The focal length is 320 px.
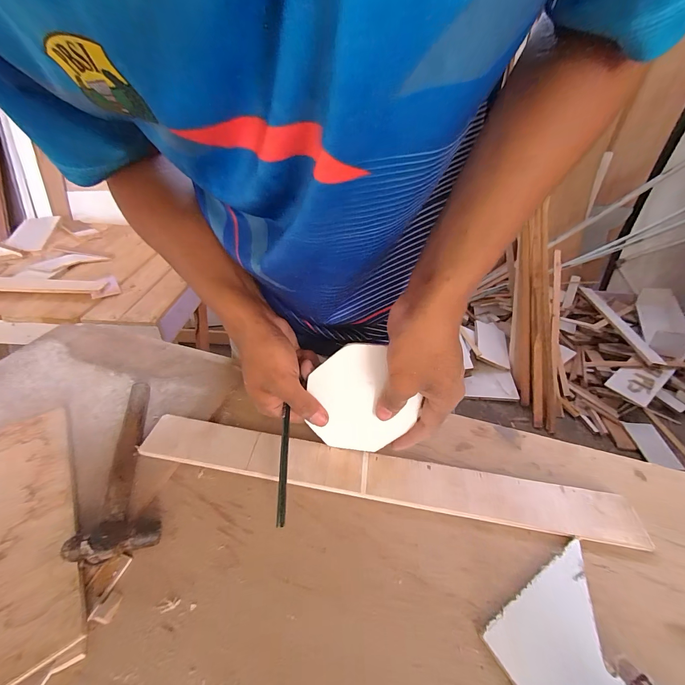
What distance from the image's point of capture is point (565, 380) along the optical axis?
1529 mm

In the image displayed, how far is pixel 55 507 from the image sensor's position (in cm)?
27.2

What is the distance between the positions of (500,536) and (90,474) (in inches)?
15.37

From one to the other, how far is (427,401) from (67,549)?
0.305 m

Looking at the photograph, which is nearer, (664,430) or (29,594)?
(29,594)

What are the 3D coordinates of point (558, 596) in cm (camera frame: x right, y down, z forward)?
(17.2, 20.2, 25.0)

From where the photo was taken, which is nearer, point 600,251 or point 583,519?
point 583,519

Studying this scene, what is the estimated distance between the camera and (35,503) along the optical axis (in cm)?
27.3

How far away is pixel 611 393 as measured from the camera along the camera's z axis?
1.488 metres

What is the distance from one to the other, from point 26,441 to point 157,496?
0.499 ft

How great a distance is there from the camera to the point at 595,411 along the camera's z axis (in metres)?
1.419

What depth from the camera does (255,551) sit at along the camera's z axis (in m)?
0.269

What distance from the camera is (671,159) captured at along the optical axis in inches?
68.23

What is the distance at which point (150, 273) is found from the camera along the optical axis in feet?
3.224

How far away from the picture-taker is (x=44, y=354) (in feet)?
1.418

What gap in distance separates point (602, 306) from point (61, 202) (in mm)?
2913

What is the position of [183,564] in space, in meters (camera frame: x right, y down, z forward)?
(-0.132, 0.184, 0.261)

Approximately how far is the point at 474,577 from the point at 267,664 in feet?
0.558

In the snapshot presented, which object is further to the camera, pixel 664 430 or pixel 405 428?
pixel 664 430

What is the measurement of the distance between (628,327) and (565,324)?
0.284 metres

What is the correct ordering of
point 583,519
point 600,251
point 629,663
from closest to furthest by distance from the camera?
point 629,663, point 583,519, point 600,251

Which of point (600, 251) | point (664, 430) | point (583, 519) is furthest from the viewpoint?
point (600, 251)

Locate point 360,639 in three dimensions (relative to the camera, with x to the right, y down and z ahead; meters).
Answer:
(0.013, 0.217, 0.230)
